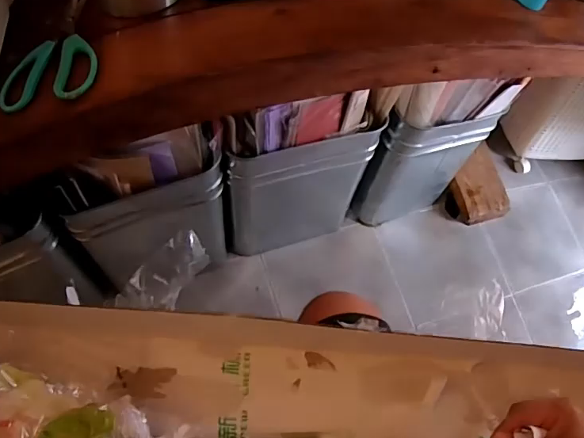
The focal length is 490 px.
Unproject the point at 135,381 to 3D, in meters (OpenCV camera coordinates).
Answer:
(-0.182, 0.169, 0.507)

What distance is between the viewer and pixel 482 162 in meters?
1.282

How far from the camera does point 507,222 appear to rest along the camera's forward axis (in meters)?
1.291

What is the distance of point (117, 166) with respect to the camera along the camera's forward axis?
730mm

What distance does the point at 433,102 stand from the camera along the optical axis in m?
0.814

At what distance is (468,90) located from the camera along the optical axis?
0.827m

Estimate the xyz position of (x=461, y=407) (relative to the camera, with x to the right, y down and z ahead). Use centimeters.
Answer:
(18.6, 20.7, 48.6)

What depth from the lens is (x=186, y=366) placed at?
516 millimetres

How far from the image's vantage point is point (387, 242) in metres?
1.236

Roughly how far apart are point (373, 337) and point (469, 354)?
0.112 metres

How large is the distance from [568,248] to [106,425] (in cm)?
130.5

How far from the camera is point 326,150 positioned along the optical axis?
2.942 feet

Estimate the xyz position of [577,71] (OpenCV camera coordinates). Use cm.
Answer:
(37.7, -23.2, 58.2)

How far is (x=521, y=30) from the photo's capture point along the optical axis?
54.3 centimetres
